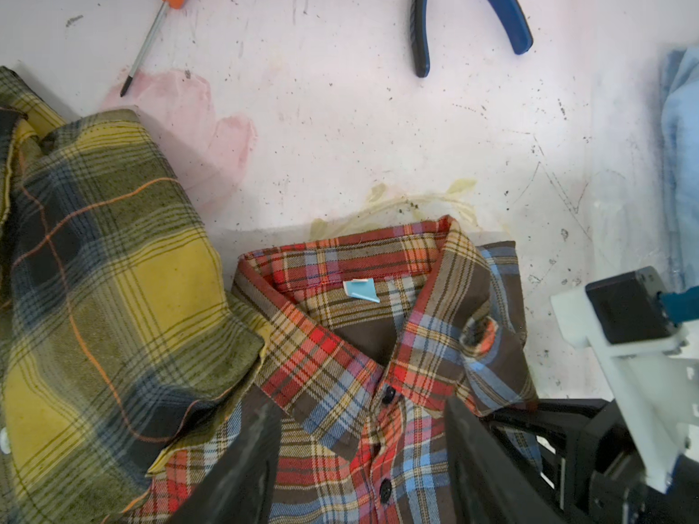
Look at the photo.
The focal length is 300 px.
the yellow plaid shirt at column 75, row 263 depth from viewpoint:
17.0 cm.
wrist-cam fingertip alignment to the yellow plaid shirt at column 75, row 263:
Left by 16.2 cm, up by 0.3 cm.
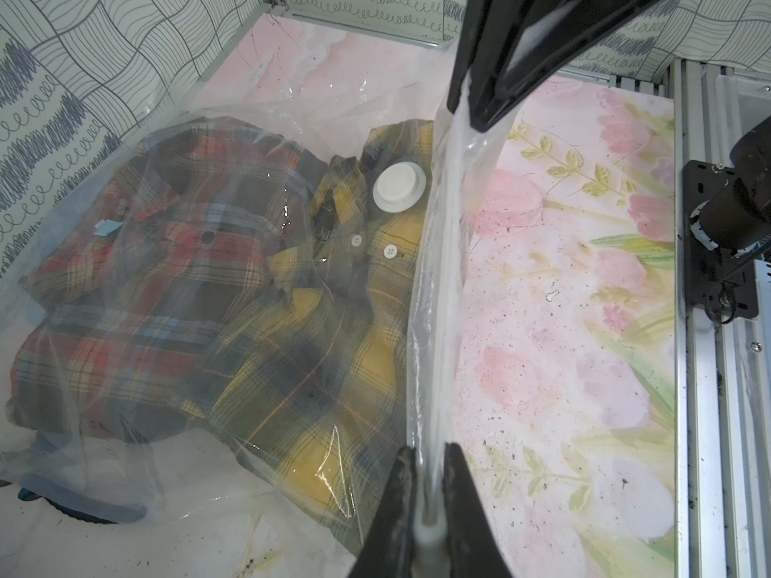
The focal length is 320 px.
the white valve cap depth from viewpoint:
30.1 cm.
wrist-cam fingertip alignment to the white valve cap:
Left by 2.8 cm, up by 2.4 cm.
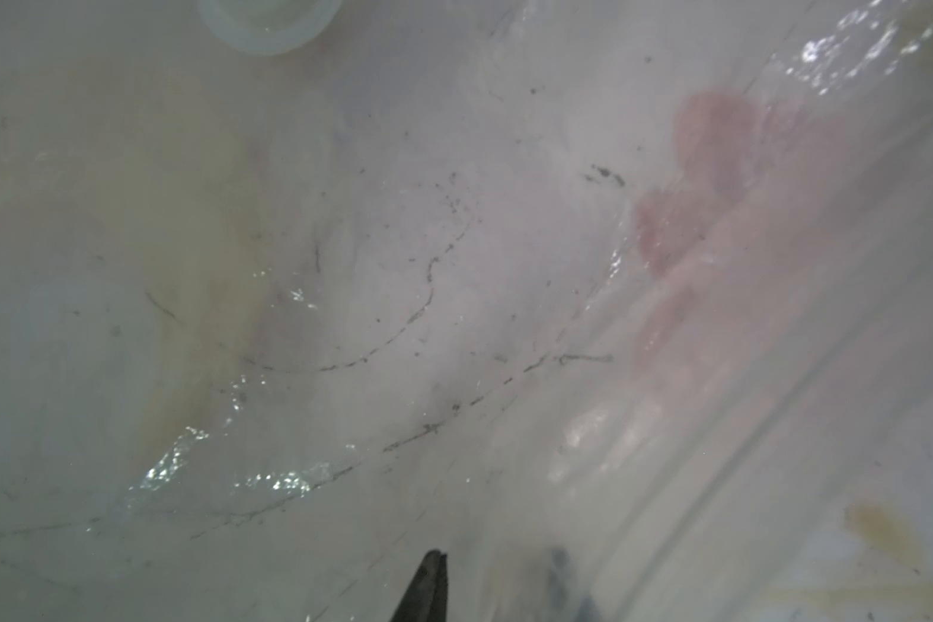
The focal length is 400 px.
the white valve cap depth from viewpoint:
14.1 cm.
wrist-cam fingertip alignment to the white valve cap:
Left by 8.1 cm, up by 12.0 cm.
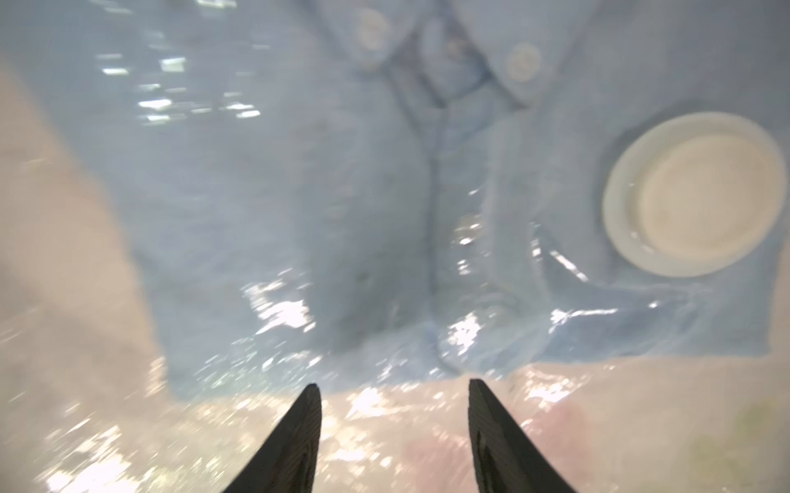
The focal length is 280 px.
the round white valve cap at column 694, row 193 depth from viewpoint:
12.3 cm.
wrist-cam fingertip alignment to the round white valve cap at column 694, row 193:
Right by 13.5 cm, up by 5.1 cm.
